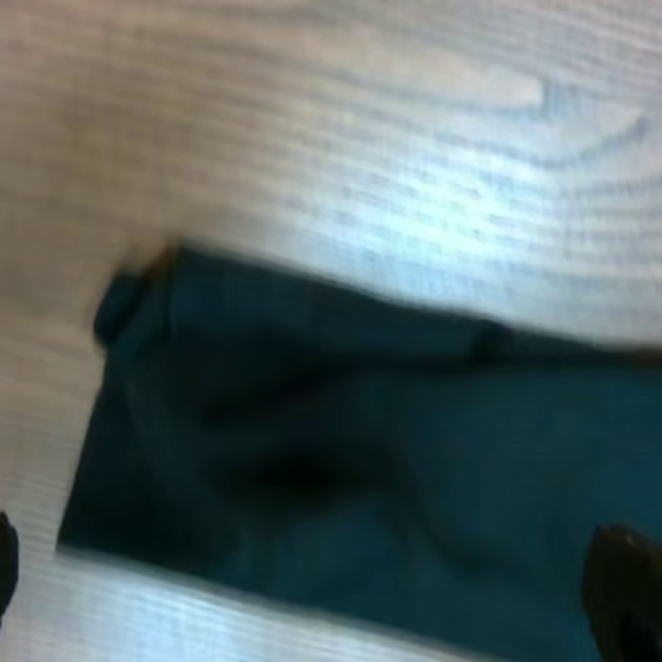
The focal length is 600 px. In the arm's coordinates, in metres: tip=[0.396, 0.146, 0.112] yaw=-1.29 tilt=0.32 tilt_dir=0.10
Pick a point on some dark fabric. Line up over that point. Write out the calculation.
Dark fabric: at (361, 456)
Spot straight below the gripper: (280, 382)
Offset right in the image ≈ 0.030 m
Offset up in the image ≈ -0.027 m
Image right, in the arm's axes = (cos(yaw), sin(yaw)) = (cos(-1.29), sin(-1.29)) = (0.277, -0.961)
Image up, in the arm's axes = (-sin(yaw), cos(yaw)) = (0.961, 0.277)
Move = offset right × image right + offset up × image up = 0.030 × (0.277, -0.961) + (-0.027) × (0.961, 0.277) = (-0.018, -0.036) m
Target = tip + move = (0.396, 0.146) + (-0.018, -0.036) = (0.378, 0.110) m
Distance to move = √((-0.018)² + (-0.036)²) = 0.040 m
Lined up already (within 0.02 m)? 0.040 ≥ 0.02, so no
